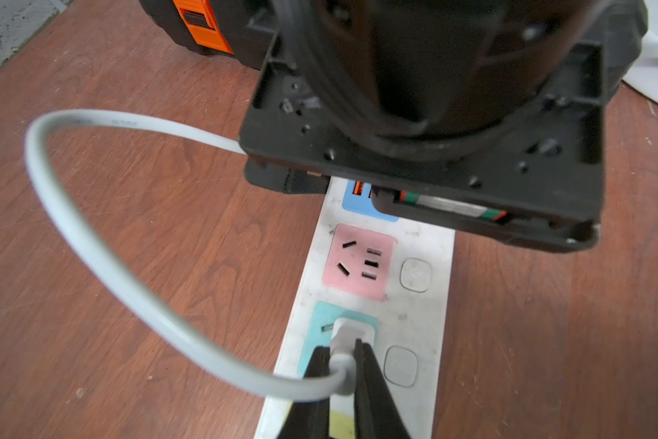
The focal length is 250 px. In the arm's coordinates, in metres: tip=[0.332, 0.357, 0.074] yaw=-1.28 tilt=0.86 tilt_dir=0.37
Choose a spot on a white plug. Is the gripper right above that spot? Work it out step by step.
White plug: pixel (344, 329)
Where the gripper would land: (347, 362)
Error right in the image ≈ -0.002 m
Error up in the image ≈ 0.011 m
Image right, in the arm's axes = (cos(yaw), sin(yaw)) = (cos(-1.28), sin(-1.28)) = (0.287, -0.958)
Image up, in the arm's axes = (-sin(yaw), cos(yaw)) = (0.958, 0.287)
Move = error right * image right + error up * image up = -0.002 * (0.287, -0.958) + 0.011 * (0.958, 0.287) = (0.010, 0.005) m
Target = tip + move = (0.332, 0.357) + (0.010, 0.005) = (0.342, 0.362) m
Distance to move = sqrt(0.010^2 + 0.005^2) = 0.011 m
Lined up (within 0.02 m)? 0.011 < 0.02, so yes
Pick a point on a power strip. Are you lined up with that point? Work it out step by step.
Power strip: pixel (406, 317)
Where the gripper would land: (347, 362)
Error right in the image ≈ 0.027 m
Error up in the image ≈ 0.017 m
Image right, in the arm's axes = (cos(yaw), sin(yaw)) = (cos(-1.28), sin(-1.28)) = (0.287, -0.958)
Image up, in the arm's axes = (-sin(yaw), cos(yaw)) = (0.958, 0.287)
Move = error right * image right + error up * image up = 0.027 * (0.287, -0.958) + 0.017 * (0.958, 0.287) = (0.024, -0.021) m
Target = tip + move = (0.332, 0.357) + (0.024, -0.021) = (0.356, 0.336) m
Distance to move = sqrt(0.024^2 + (-0.021)^2) = 0.032 m
Lined up (within 0.02 m)? 0.032 >= 0.02, so no
